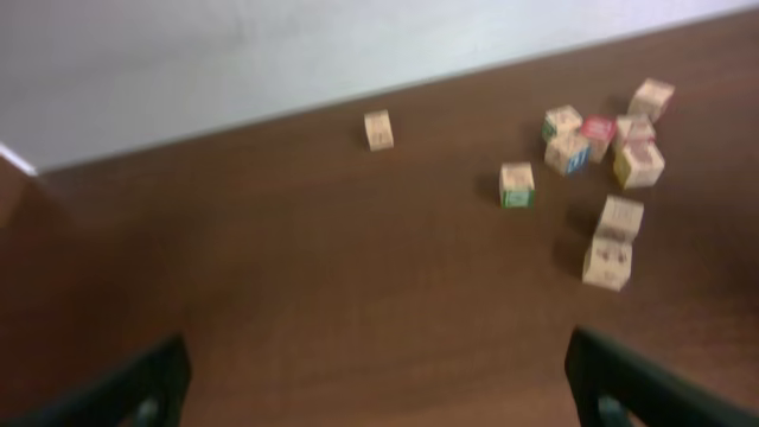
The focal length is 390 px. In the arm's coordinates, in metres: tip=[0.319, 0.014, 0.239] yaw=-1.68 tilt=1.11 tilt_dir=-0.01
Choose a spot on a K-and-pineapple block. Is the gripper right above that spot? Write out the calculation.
K-and-pineapple block: at (562, 122)
Going straight down, the gripper lands: below the image
Error right in the image ≈ 0.164 m
Error up in the image ≈ 0.309 m
Image right, in the arm's axes = (cos(yaw), sin(yaw)) = (cos(-1.68), sin(-1.68)) = (-0.109, -0.994)
Image up, in the arm's axes = (-sin(yaw), cos(yaw)) = (0.994, -0.109)
Move = error right × image right + error up × image up = 0.164 × (-0.109, -0.994) + 0.309 × (0.994, -0.109) = (0.289, -0.197) m
New position = tip + move = (0.319, 0.014) + (0.289, -0.197) = (0.608, -0.183) m
Length of the move = √(0.289² + (-0.197)²) = 0.350 m
Lined up (within 0.02 m)? 0.350 ≥ 0.02, so no
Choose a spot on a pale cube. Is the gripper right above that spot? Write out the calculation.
Pale cube: at (375, 119)
Going straight down, the gripper lands: below the image
Error right in the image ≈ -0.048 m
Error up in the image ≈ 0.359 m
Image right, in the arm's axes = (cos(yaw), sin(yaw)) = (cos(-1.68), sin(-1.68)) = (-0.109, -0.994)
Image up, in the arm's axes = (-sin(yaw), cos(yaw)) = (0.994, -0.109)
Move = error right × image right + error up × image up = -0.048 × (-0.109, -0.994) + 0.359 × (0.994, -0.109) = (0.362, 0.009) m
New position = tip + move = (0.319, 0.014) + (0.362, 0.009) = (0.681, 0.023) m
Length of the move = √(0.362² + 0.009²) = 0.362 m
Lined up (within 0.02 m)? 0.362 ≥ 0.02, so no
